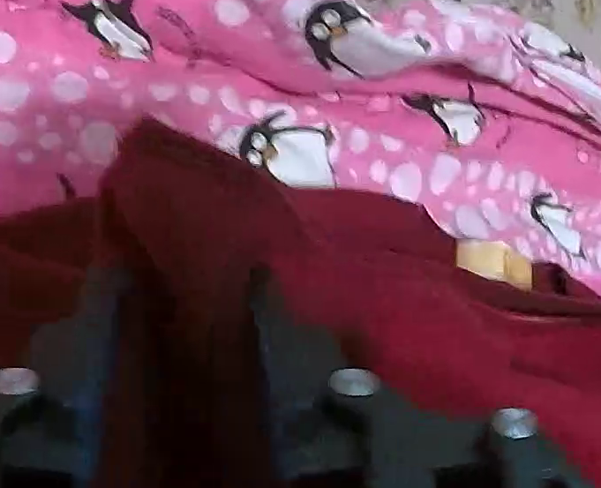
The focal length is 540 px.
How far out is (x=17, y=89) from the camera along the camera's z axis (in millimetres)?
189

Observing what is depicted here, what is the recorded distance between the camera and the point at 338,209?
0.713 ft

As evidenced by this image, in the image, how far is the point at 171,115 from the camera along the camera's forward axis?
218 mm

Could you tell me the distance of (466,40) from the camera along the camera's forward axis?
0.724 ft

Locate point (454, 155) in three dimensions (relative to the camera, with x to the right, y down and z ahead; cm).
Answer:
(8.4, -4.4, 28.4)

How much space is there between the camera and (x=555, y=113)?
301 mm

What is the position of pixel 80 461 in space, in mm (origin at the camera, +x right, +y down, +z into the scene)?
(-29, 32, 68)

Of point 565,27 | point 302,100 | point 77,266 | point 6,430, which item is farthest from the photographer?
point 565,27

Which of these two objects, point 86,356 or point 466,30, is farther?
point 466,30

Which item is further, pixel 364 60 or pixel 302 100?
pixel 302 100

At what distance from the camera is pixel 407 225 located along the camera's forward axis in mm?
232

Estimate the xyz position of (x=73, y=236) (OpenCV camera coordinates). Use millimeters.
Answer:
(-69, -1, 158)

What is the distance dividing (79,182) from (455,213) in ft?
0.603

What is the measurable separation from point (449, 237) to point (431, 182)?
3.6cm

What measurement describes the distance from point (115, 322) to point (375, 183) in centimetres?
18.2

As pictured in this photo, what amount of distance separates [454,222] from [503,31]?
97mm

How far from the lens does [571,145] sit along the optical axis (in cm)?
33.0

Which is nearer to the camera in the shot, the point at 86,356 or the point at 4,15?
the point at 86,356

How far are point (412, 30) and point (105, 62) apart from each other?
13.5 cm

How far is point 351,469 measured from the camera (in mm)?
74

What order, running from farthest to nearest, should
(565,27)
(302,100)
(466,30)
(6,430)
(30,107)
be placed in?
(565,27)
(302,100)
(466,30)
(30,107)
(6,430)

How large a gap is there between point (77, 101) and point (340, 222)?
117mm

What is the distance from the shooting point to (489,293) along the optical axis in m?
0.221
